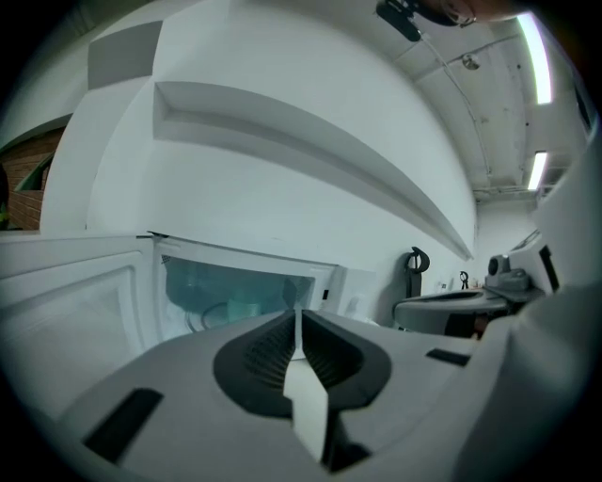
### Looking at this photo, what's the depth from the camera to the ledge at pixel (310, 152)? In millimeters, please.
approximately 548 mm

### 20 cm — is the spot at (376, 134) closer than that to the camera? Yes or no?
no

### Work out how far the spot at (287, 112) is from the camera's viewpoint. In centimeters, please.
approximately 38.4 cm

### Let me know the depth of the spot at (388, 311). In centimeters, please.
approximately 81.2 cm

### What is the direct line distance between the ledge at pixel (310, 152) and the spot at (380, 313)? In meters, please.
approximately 1.000 m

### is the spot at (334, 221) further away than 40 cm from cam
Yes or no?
yes

